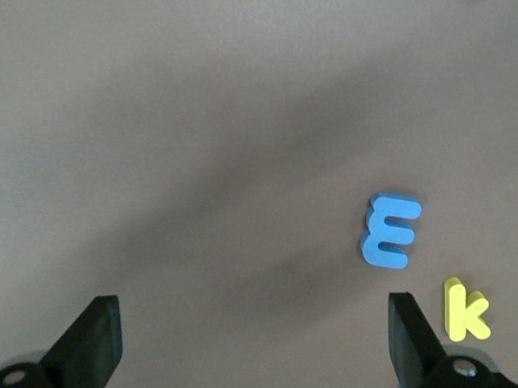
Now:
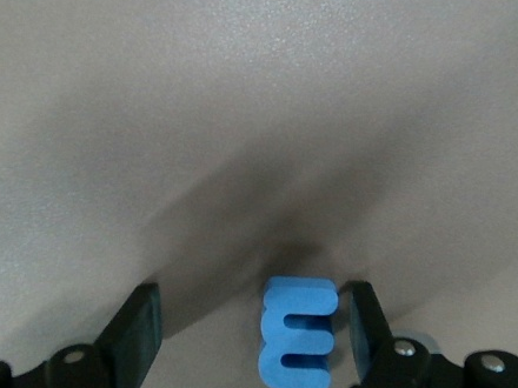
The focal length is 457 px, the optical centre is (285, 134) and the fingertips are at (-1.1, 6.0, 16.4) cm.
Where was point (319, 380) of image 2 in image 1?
[400, 261]
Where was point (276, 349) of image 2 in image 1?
[375, 238]
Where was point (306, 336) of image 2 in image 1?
[397, 231]
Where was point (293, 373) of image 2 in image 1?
[385, 254]
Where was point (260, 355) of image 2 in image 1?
[365, 241]
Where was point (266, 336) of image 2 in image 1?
[371, 229]
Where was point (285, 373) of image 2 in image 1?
[379, 254]
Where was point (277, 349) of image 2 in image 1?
[376, 238]
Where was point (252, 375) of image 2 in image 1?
[355, 254]
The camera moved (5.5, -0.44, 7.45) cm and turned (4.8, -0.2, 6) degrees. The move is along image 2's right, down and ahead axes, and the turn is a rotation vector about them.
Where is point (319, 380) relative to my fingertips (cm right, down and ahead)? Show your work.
Match in image 1: (400, 261)
Lens distortion: small
Without the rotation = (400, 261) rotated by (-4.8, 0.2, -6) degrees = (420, 290)
Shift in x = 420 - 319 = 101 px
Pixels from centre = 420 - 285 = 135 px
Depth = (focal length · move right - pixels from centre · move ahead) / shift = (457 · 5.5 - 135 · 7.45) / 101 = (2513.5 - 1005.75) / 101 = 1507.75 / 101 = 14.9 cm
Right of the camera = (x - centre x) · depth / focal length = (319 - 285) · 14.9 / 457 = 1.1 cm
Down from the camera = (y - centre y) · depth / focal length = (380 - 134) · 14.9 / 457 = 8.0 cm
From the fingertips = (right, down, depth) - fingertips = (1.1, 8.0, 14.9) - (-1.1, 6.0, 16.4) = (2.2, 2.0, -1.5) cm
If I closed now, would that point be between the fingertips? no
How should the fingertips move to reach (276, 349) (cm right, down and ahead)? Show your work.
Match in image 1: (375, 238)
Lens distortion: small
Without the rotation = (375, 238) rotated by (-4.8, 0.2, -6) degrees = (391, 269)
Shift in x = 391 - 276 = 115 px
Pixels from centre = 391 - 285 = 106 px
Depth = (focal length · move right - pixels from centre · move ahead) / shift = (457 · 5.5 - 106 · 7.45) / 115 = (2513.5 - 789.7) / 115 = 1723.8 / 115 = 15.0 cm
Right of the camera = (x - centre x) · depth / focal length = (276 - 285) · 15.0 / 457 = -0.3 cm
Down from the camera = (y - centre y) · depth / focal length = (349 - 134) · 15.0 / 457 = 7.1 cm
From the fingertips = (right, down, depth) - fingertips = (-0.3, 7.1, 15.0) - (-1.1, 6.0, 16.4) = (0.8, 1.1, -1.4) cm
If I closed now, would that point be between the fingertips? yes
